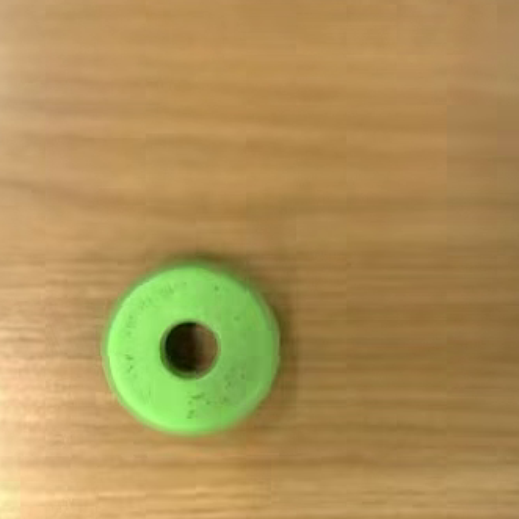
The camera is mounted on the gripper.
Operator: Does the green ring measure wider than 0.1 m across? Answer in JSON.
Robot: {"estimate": false}
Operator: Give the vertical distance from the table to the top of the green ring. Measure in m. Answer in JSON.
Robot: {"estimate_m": 0.021}
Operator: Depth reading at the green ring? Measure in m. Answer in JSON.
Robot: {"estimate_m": 0.180}
